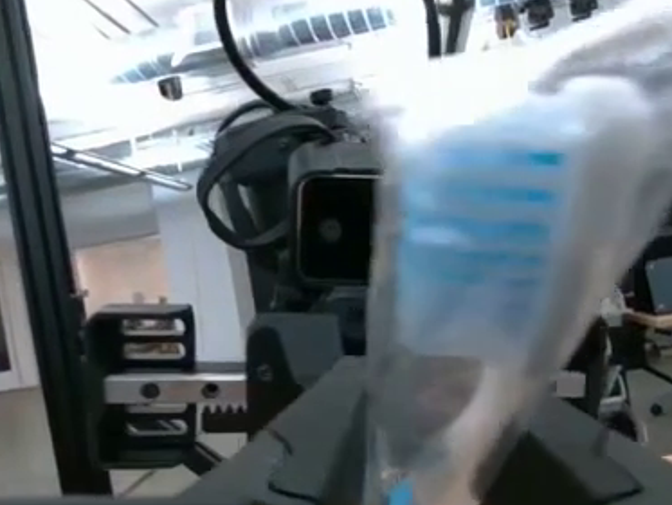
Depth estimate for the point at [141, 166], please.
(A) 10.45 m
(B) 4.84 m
(B)
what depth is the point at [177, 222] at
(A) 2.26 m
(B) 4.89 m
(B)
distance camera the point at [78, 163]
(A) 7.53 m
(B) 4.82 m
(B)
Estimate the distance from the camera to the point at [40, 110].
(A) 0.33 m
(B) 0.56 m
(B)
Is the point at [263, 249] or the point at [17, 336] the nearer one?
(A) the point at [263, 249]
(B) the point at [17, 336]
(A)
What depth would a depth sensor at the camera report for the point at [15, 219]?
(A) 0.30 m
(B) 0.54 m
(B)
